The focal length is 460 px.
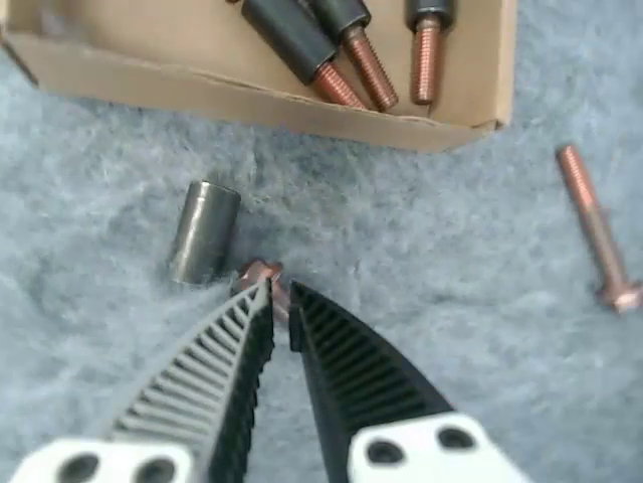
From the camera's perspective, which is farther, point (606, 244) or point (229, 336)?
point (606, 244)

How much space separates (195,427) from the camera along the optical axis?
7.8cm

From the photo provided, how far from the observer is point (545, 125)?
0.187m

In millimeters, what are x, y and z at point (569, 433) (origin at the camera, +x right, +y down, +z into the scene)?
(107, 81, 192)

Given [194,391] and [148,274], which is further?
[148,274]

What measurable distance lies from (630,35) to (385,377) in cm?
19.9

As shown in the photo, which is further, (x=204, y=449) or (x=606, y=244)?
(x=606, y=244)

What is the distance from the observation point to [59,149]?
0.456 ft

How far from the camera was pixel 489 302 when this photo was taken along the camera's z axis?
17.5cm

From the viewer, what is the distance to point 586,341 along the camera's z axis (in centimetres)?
19.2

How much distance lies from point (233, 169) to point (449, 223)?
84mm

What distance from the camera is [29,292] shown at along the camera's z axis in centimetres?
13.7

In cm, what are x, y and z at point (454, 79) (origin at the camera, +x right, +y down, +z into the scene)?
(5.2, -5.9, 16.9)

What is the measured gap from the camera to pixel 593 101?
0.193 meters

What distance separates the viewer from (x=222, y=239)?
141 millimetres

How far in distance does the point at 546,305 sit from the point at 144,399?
16.1cm

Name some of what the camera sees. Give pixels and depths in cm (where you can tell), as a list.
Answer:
- copper bolt [259, 275]
- grey carpet [482, 333]: 17.4 cm
- cardboard box [252, 96]
- loose sleeve [203, 231]: 13.8 cm
